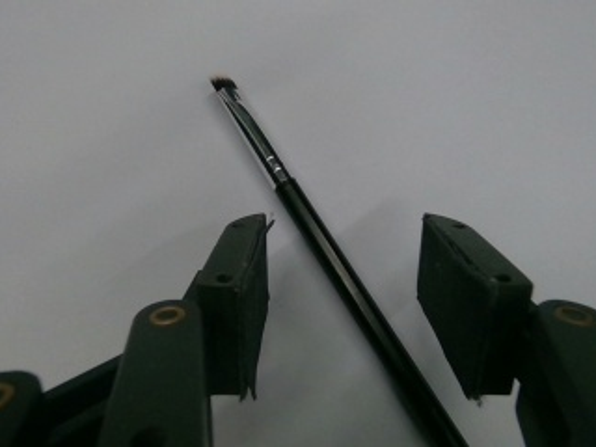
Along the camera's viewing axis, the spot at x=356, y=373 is 10.6 cm out.
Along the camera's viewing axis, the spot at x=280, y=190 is 12.4 cm out.
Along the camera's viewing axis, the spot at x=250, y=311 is 7.7 cm out.
